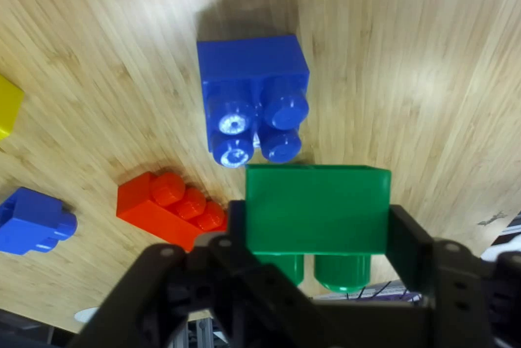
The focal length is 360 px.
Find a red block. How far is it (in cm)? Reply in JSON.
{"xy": [167, 209], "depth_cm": 32.1}
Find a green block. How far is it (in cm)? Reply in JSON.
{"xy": [317, 205], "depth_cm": 14.8}
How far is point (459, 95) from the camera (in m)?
0.295
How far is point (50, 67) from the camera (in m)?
0.227
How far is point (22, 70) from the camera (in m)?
0.225
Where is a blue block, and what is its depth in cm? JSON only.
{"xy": [28, 224], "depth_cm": 30.6}
